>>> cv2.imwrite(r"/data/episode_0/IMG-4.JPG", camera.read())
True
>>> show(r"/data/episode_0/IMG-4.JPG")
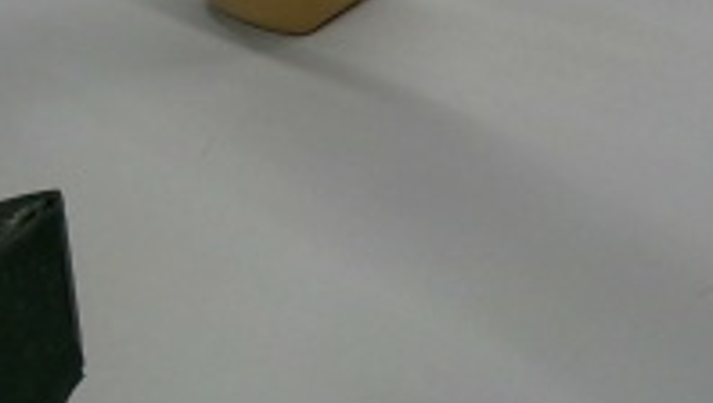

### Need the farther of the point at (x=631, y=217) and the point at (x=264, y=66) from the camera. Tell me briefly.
Farther: the point at (x=264, y=66)

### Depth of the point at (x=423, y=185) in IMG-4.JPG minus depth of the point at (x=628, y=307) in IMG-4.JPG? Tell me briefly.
1.8 in, approximately.

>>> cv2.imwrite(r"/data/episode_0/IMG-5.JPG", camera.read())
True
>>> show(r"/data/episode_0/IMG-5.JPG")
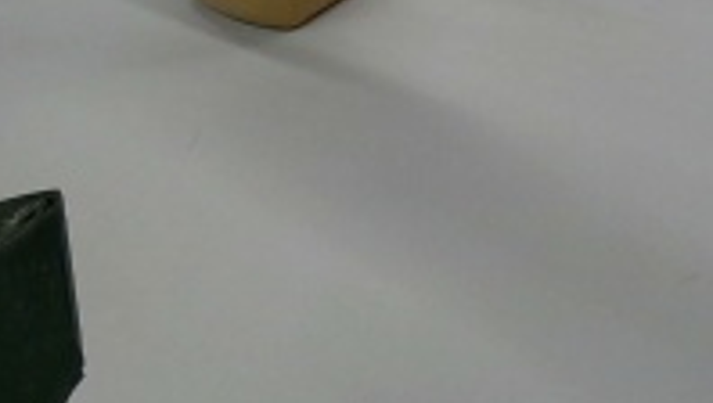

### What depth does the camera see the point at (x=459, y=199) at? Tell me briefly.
Maybe 9.5 in.

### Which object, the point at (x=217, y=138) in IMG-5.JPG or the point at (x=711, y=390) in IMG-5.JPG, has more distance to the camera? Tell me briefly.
Farther: the point at (x=217, y=138) in IMG-5.JPG

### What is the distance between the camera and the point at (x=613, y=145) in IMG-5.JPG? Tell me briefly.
9.9 in.

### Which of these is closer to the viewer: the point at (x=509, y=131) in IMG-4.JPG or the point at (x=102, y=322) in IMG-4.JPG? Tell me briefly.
It looks like the point at (x=102, y=322) in IMG-4.JPG is nearer.

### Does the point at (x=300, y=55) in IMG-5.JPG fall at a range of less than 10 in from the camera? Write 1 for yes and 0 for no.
0

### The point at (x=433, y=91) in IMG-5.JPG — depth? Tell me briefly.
The depth is 11.3 in.

